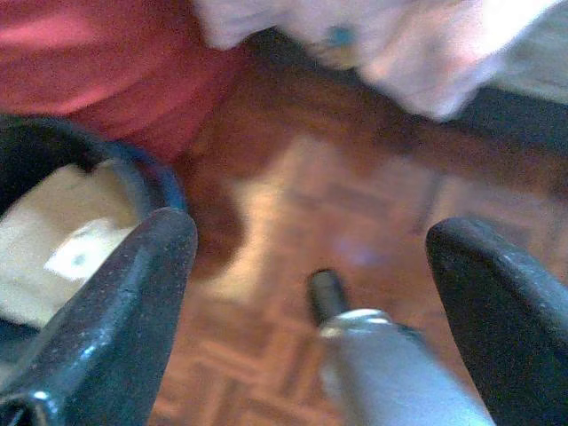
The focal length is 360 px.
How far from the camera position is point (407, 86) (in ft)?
1.249

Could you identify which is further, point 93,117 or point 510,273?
point 93,117

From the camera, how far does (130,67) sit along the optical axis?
44.5cm

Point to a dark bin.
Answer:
[133, 178]

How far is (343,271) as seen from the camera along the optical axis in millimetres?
646

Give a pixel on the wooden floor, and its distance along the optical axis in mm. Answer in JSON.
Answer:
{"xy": [354, 222], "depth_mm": 650}

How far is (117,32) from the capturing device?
1.328ft

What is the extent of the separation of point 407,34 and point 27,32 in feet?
1.182

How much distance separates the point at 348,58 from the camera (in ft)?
1.436

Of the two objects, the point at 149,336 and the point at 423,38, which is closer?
the point at 149,336

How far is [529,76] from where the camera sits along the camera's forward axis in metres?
0.420

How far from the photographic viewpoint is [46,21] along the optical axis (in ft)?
1.119

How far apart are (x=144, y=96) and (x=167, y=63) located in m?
0.055

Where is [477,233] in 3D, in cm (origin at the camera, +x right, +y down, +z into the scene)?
(4.6, 0.5, 8.3)

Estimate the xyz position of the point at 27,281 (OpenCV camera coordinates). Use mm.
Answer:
(-358, 100, 497)

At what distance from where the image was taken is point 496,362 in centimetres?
7.1

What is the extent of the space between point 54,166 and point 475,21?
1.689ft

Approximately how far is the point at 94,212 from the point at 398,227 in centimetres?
49.7

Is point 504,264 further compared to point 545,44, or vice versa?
point 545,44
